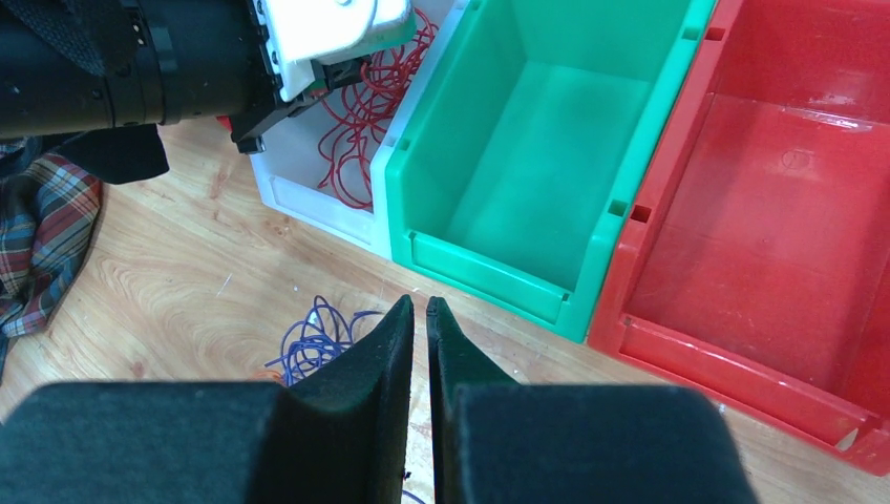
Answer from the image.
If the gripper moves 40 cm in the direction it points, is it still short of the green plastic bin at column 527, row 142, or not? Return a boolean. false
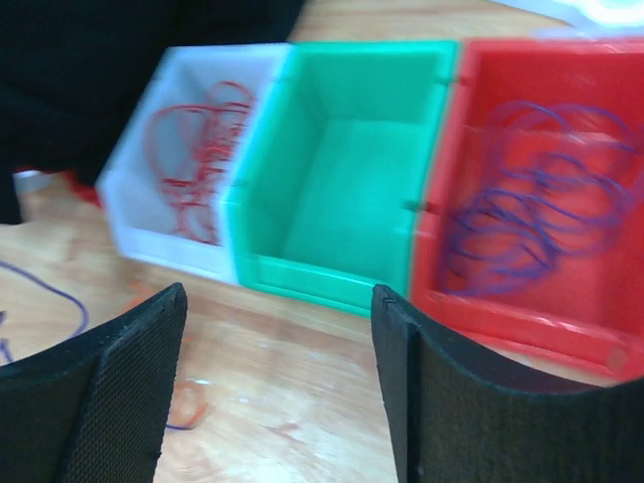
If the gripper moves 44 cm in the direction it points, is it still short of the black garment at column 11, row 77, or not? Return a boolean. false
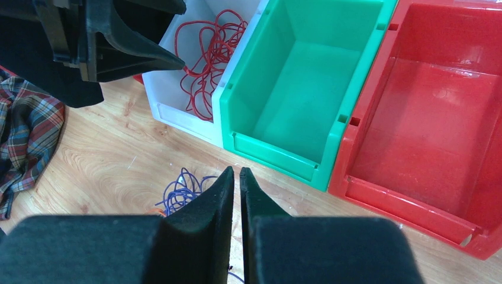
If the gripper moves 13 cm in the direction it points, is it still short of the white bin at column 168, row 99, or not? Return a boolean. true
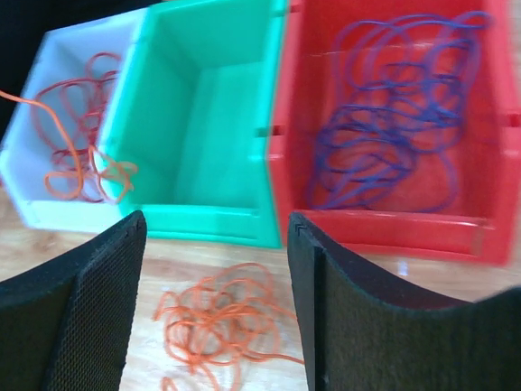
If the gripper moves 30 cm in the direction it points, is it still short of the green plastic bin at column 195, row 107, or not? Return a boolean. false
